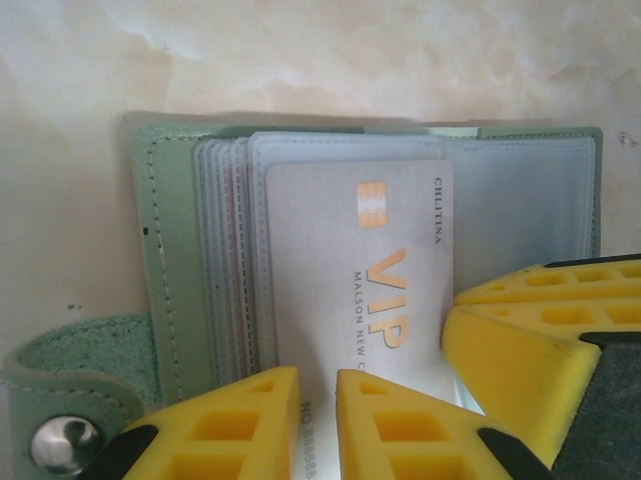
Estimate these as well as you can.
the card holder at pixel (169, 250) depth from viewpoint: 9 cm
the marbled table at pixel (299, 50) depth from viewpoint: 10 cm
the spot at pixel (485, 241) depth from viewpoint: 13 cm
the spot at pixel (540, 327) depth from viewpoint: 9 cm
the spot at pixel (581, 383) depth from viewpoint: 8 cm
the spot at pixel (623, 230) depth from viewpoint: 17 cm
